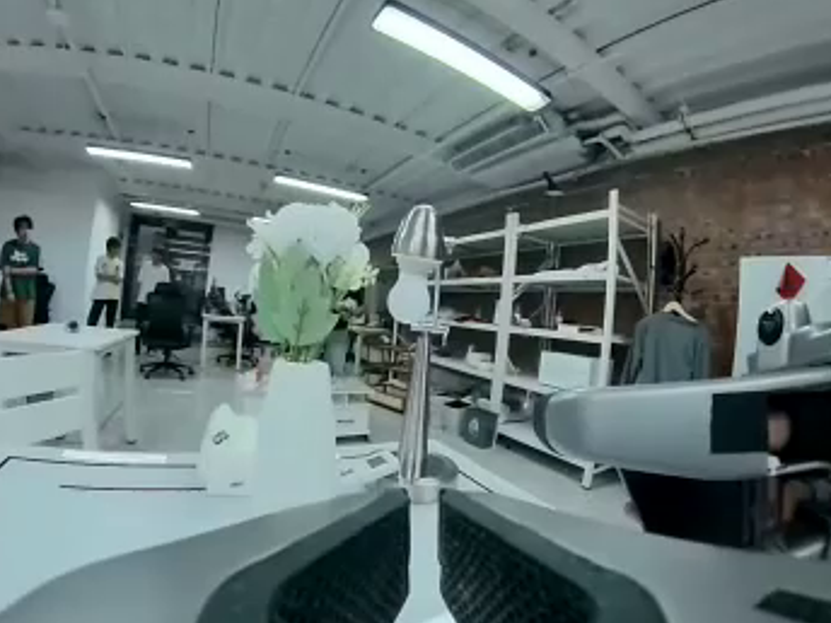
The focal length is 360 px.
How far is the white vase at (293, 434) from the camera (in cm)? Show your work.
Actual span: about 6.1 cm
Opposite edges: (259, 434), (334, 434)
Span in the image = 334 - 259 = 75 px
Depth = focal length * actual span / span in the image = 360 * 6.1 / 75 = 29.3 cm
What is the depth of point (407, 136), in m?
3.402
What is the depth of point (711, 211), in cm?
210.2
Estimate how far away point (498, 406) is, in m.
2.909
